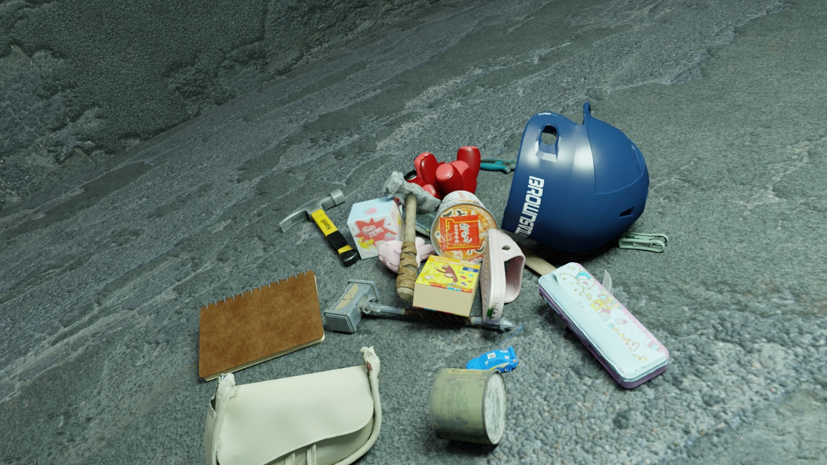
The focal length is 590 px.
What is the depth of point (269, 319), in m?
1.058
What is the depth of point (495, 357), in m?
0.821
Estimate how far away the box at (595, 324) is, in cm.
82.5
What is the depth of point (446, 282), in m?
0.947
